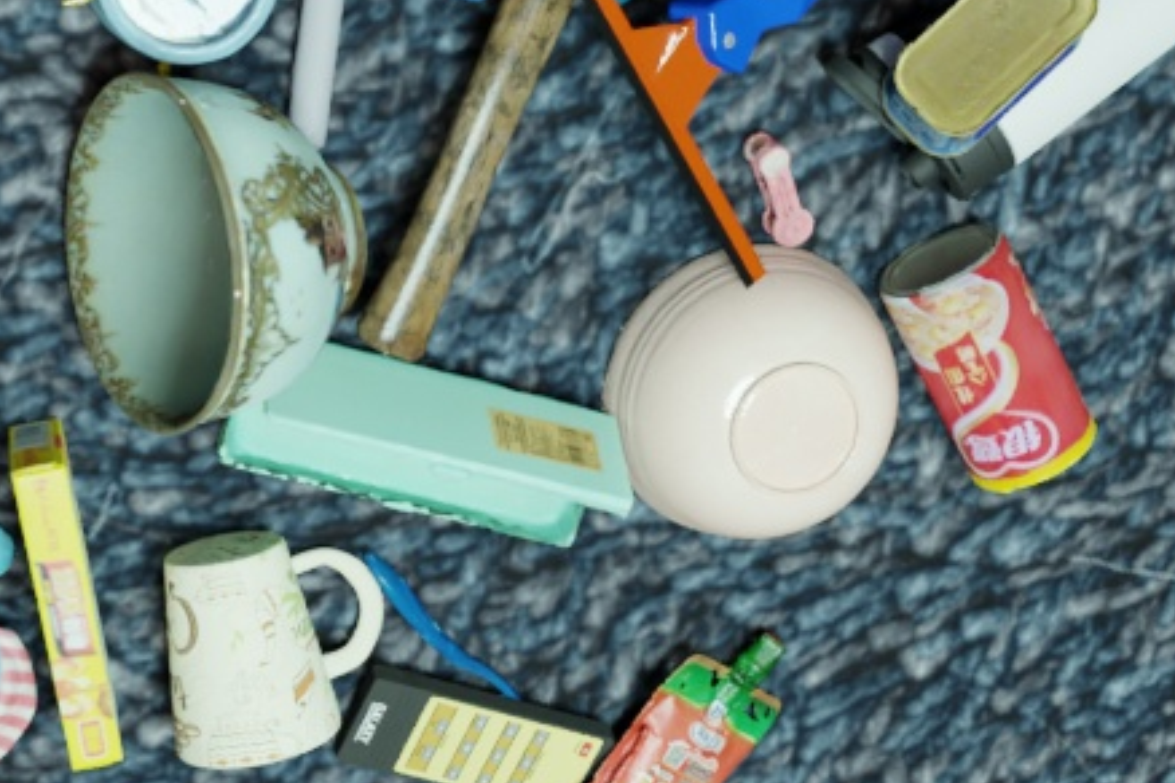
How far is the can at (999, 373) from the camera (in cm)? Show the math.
Edge pixels: (928, 237), (1050, 480)
Actual size: about 13.5 cm
Size in the image = sqrt((1050 - 928)^2 + (480 - 237)^2) = 272 px
Focal length: about 2460 px
Depth = focal length * actual size / size in the image = 2460 * 13.5 / 272 = 122.1 cm
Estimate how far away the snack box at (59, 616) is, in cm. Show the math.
Edge pixels: (30, 422), (98, 769)
Actual size: about 16.7 cm
Size in the image = sqrt((98 - 30)^2 + (769 - 422)^2) = 354 px
Depth = focal length * actual size / size in the image = 2460 * 16.7 / 354 = 116.1 cm
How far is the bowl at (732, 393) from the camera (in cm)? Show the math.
Edge pixels: (602, 393), (899, 393)
Actual size: about 14.5 cm
Size in the image = 899 - 602 = 297 px
Depth = focal length * actual size / size in the image = 2460 * 14.5 / 297 = 120.1 cm
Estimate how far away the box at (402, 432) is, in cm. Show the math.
Edge pixels: (242, 408), (635, 505)
Actual size: about 19.2 cm
Size in the image = sqrt((635 - 242)^2 + (505 - 408)^2) = 405 px
Depth = focal length * actual size / size in the image = 2460 * 19.2 / 405 = 116.6 cm
